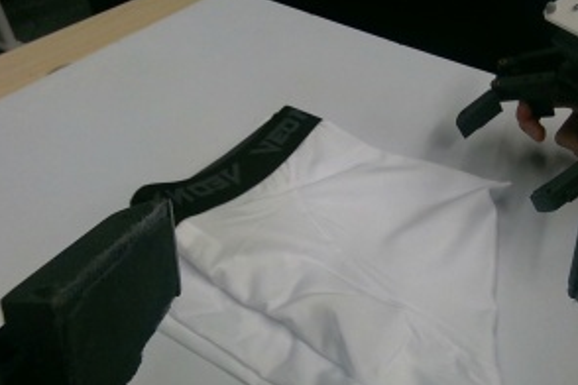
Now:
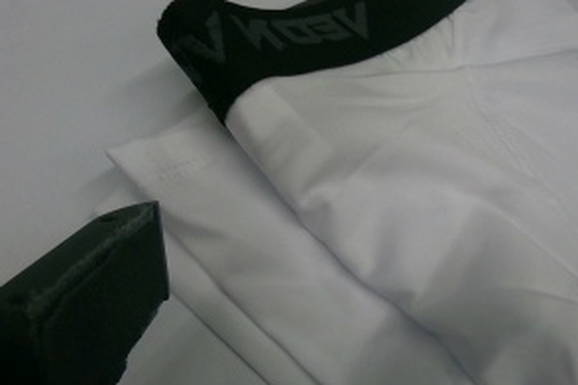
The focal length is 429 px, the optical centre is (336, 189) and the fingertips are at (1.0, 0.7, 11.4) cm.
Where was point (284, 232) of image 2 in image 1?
[204, 288]
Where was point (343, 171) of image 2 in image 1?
[229, 255]
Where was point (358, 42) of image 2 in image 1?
[234, 187]
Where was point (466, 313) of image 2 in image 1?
[294, 308]
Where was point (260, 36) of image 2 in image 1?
[181, 197]
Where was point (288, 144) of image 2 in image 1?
[200, 247]
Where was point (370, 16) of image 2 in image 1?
[241, 170]
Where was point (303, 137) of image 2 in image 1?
[207, 243]
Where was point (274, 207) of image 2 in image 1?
[198, 277]
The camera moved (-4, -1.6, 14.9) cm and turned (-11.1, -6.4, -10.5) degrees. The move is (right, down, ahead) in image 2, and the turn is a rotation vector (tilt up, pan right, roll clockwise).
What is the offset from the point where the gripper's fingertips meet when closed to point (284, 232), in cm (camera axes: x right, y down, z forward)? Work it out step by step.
Match in image 1: (204, 288)
Lens distortion: small
Corrected for the turn = (204, 288) rotated by (11.1, 6.4, 10.5) degrees = (249, 182)
Shift in y = 182 − 232 = -50 px
Pixels from centre = 182 − 189 = -7 px
Depth = (focal length × move down − pixels from centre × move ahead) ÷ shift = (429 × (-1.6) − (-7) × 14.9) ÷ (-50) = (-686.4 − (-104.3)) ÷ (-50) = -582.1 ÷ (-50) = 11.6 cm
Right of the camera = (x − centre x) × depth ÷ focal length = (284 − 336) × 11.6 ÷ 429 = -1.4 cm
Down from the camera = (y − centre y) × depth ÷ focal length = (232 − 189) × 11.6 ÷ 429 = 1.2 cm
Offset = (right, down, depth) − fingertips = (-1.4, 1.2, 11.6) − (1.0, 0.7, 11.4) = (-2.4, 0.5, 0.2) cm
Would closing now pinch that exact spot? maybe
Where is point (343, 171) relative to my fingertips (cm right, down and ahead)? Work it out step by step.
Match in image 1: (229, 255)
Lens distortion: small
Corrected for the turn = (229, 255) rotated by (11.1, 6.4, 10.5) degrees = (277, 156)
Shift in x = 277 − 343 = -66 px
Pixels from centre = 277 − 336 = -59 px
Depth = (focal length × move right − pixels from centre × move ahead) ÷ shift = (429 × (-4) − (-59) × 14.9) ÷ (-66) = (-1716 − (-879.1)) ÷ (-66) = -836.9 ÷ (-66) = 12.7 cm
Right of the camera = (x − centre x) × depth ÷ focal length = (343 − 336) × 12.7 ÷ 429 = 0.2 cm
Down from the camera = (y − centre y) × depth ÷ focal length = (171 − 189) × 12.7 ÷ 429 = -0.5 cm
Offset = (right, down, depth) − fingertips = (0.2, -0.5, 12.7) − (1.0, 0.7, 11.4) = (-0.8, -1.2, 1.3) cm
Would closing now pinch that exact spot? no
